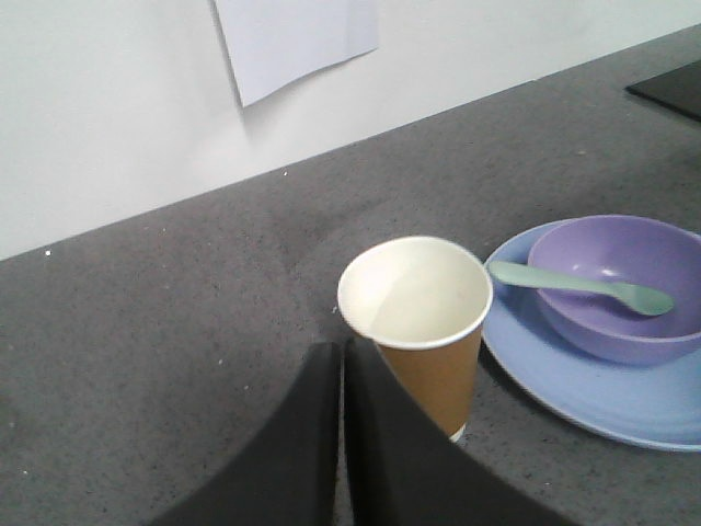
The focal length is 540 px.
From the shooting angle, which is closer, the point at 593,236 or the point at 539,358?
the point at 539,358

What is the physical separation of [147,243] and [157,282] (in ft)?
0.231

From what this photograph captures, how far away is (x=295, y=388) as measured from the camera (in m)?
0.094

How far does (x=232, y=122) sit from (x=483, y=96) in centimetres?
35.0

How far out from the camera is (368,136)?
71.8cm

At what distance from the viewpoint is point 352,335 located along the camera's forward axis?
45.3 cm

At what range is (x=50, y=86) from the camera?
542 millimetres

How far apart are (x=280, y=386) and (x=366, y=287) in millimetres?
133

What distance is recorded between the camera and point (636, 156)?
0.599 meters

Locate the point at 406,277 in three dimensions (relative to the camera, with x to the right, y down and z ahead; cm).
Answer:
(4.2, 2.6, 35.0)

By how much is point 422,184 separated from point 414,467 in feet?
1.816

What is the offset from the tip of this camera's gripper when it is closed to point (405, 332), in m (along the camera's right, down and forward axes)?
(0.042, 0.032, 0.239)

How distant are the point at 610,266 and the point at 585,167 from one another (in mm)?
181

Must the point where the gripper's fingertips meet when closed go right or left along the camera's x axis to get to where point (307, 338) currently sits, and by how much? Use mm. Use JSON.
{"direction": "left", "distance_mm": 29}

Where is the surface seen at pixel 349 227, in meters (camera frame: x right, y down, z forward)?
(0.008, -0.011, 0.569)

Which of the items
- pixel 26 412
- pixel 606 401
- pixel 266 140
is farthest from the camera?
pixel 266 140

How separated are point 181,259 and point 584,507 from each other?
41.4cm

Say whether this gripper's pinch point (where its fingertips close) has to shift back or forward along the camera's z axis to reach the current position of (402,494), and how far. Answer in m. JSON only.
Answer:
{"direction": "back", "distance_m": 0.056}

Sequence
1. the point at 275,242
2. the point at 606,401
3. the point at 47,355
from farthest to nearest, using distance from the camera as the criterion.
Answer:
the point at 275,242 > the point at 47,355 > the point at 606,401

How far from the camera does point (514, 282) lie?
37.1cm

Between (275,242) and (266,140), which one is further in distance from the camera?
(266,140)

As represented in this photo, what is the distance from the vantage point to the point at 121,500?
0.370m

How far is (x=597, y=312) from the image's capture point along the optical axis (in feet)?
1.407

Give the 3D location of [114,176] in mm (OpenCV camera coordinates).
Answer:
(-257, -69, 617)

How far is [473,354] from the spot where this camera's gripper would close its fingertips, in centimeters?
20.4

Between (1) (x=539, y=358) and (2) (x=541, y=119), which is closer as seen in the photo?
(1) (x=539, y=358)

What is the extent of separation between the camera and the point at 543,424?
14.47 inches
